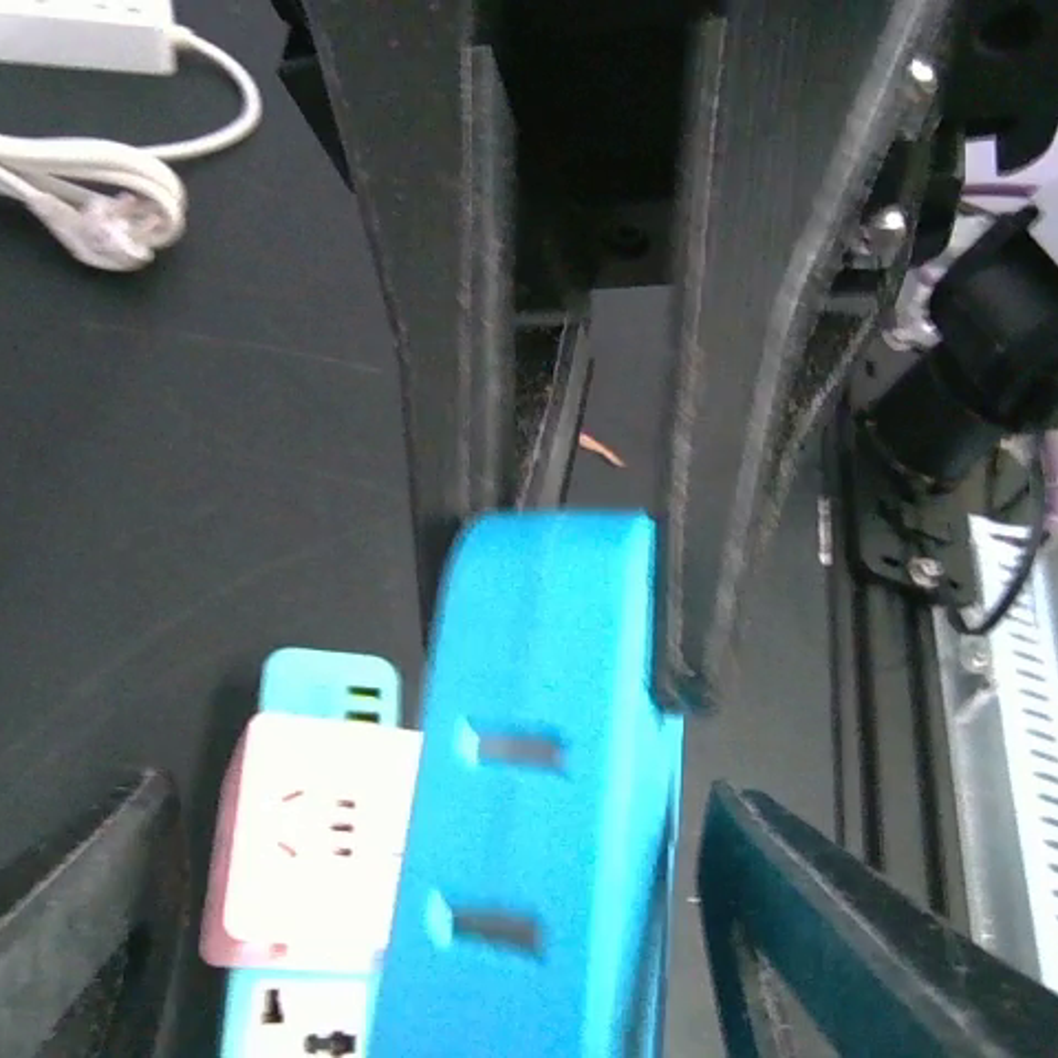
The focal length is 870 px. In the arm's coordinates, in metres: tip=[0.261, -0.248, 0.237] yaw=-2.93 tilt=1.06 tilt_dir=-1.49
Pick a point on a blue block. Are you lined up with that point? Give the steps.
Blue block: at (527, 948)
Spot straight below the gripper: (443, 834)
Error right in the image ≈ 0.000 m
Error up in the image ≈ -0.016 m
Image right, in the arm's axes = (cos(yaw), sin(yaw)) = (cos(-2.93), sin(-2.93)) = (-0.978, -0.210)
Image up, in the arm's axes = (-sin(yaw), cos(yaw)) = (0.210, -0.978)
Move = error right * image right + error up * image up = 0.000 * (-0.978, -0.210) + (-0.016) * (0.210, -0.978) = (-0.003, 0.016) m
Goal = tip + move = (0.261, -0.248) + (-0.003, 0.016) = (0.258, -0.232) m
Distance to move = sqrt((-0.003)^2 + 0.016^2) = 0.016 m
Lined up (within 0.02 m)? 0.016 < 0.02, so yes
